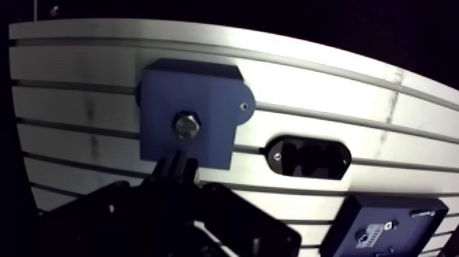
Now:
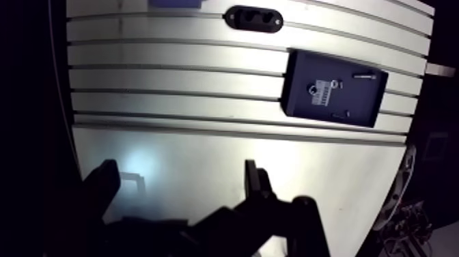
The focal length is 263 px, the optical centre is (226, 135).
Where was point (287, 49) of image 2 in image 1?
[344, 194]
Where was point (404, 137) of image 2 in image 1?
[438, 251]
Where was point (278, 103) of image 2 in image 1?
[315, 249]
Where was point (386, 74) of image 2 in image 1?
[446, 209]
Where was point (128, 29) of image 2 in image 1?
[106, 150]
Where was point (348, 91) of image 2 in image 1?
[399, 230]
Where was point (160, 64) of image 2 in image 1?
hidden
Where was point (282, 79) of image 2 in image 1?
[327, 226]
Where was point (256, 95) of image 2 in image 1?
hidden
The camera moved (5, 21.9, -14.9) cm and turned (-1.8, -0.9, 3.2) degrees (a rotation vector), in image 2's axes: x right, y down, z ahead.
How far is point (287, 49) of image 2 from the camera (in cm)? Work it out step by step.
Match in image 1: (344, 194)
Lens distortion: too large to triangulate
Depth by eye ≈ 46.7 cm
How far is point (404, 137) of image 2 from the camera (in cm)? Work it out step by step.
Match in image 1: (438, 251)
Lens distortion: too large to triangulate
Depth by eye ≈ 55.1 cm
